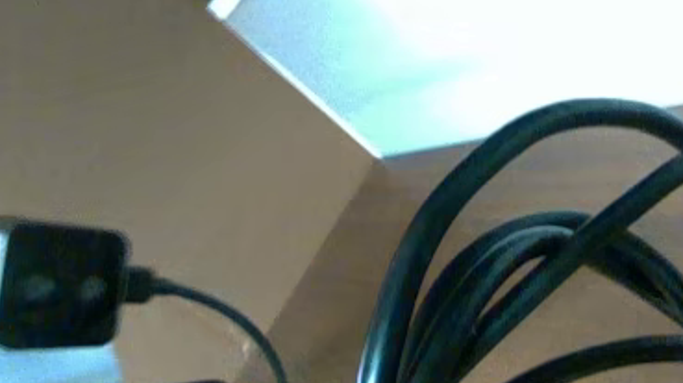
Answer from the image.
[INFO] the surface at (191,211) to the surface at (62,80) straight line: 0.258m
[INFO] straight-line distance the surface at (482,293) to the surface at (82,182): 0.899m
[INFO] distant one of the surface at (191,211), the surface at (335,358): the surface at (191,211)
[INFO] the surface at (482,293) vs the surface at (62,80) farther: the surface at (62,80)
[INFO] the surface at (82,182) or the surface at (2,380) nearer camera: the surface at (2,380)
